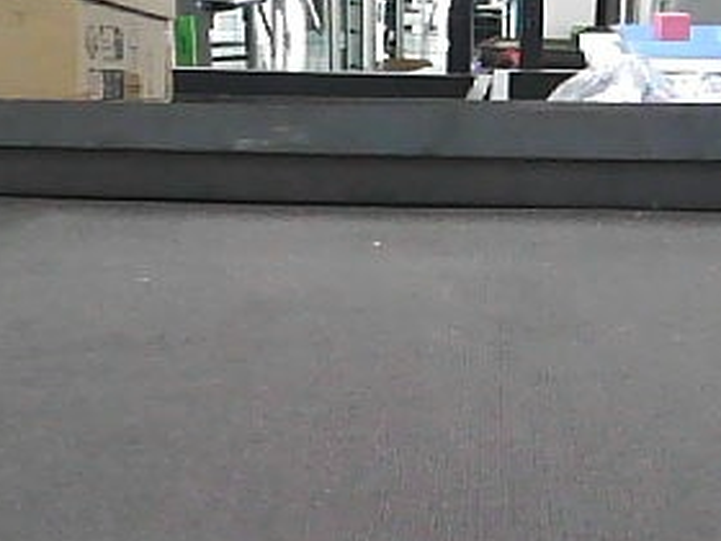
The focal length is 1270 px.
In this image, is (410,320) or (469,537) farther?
(410,320)

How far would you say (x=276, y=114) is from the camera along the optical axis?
98.6cm

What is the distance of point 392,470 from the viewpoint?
21.15 inches

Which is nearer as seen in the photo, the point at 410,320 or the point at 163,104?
the point at 410,320

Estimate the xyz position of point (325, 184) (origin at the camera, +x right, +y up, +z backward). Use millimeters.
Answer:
(-27, 66, -985)

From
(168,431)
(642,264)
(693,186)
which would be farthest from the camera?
(693,186)

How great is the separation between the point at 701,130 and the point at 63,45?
1.611 feet

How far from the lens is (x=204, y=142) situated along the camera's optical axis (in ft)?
3.218

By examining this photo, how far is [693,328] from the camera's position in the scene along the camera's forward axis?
69.7 centimetres

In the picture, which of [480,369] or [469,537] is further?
[480,369]

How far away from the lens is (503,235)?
88.6 cm

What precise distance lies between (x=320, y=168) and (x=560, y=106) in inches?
7.41

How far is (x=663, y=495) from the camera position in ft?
1.662

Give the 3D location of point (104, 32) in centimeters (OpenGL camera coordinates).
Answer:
(-20.6, 19.2, -105.2)

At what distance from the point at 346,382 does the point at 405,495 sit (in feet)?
0.420

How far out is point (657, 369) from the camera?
2.097 ft

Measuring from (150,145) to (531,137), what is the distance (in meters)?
0.291

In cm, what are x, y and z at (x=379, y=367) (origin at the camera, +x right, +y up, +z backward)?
(1.0, -5.0, -65.2)

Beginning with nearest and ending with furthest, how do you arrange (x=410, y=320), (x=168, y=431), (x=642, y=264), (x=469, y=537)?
1. (x=469, y=537)
2. (x=168, y=431)
3. (x=410, y=320)
4. (x=642, y=264)

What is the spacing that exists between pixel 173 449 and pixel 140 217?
1.355ft

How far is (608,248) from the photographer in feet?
2.798

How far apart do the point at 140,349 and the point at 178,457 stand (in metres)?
0.142

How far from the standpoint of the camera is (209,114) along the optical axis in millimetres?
988
